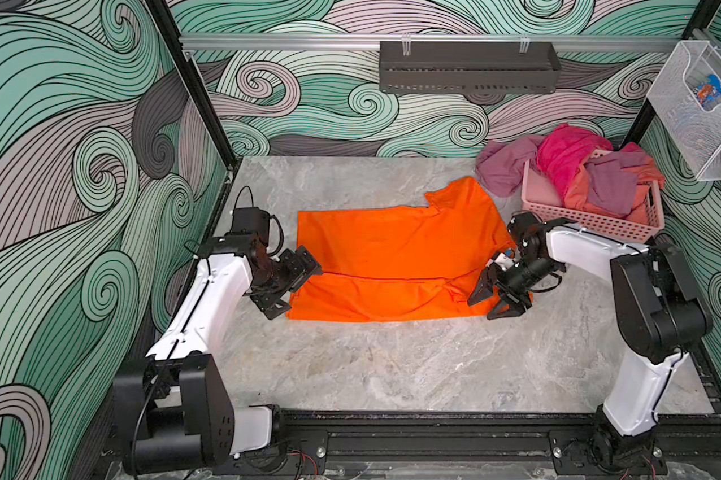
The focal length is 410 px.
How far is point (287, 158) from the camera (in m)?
1.259
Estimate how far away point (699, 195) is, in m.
0.949
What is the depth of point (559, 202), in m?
1.101
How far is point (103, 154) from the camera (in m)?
0.757
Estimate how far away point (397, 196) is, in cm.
115.1
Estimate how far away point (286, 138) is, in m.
1.214
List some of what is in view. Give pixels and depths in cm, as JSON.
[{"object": "red blue small item", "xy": [712, 87], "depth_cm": 84.1}, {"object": "coral salmon t-shirt", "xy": [647, 176], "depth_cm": 108.6}, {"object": "magenta pink t-shirt", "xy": [564, 151], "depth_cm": 108.9}]
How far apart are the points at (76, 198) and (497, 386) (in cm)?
84.5
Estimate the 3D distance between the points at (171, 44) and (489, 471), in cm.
111.5
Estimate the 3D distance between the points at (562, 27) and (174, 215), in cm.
102.6
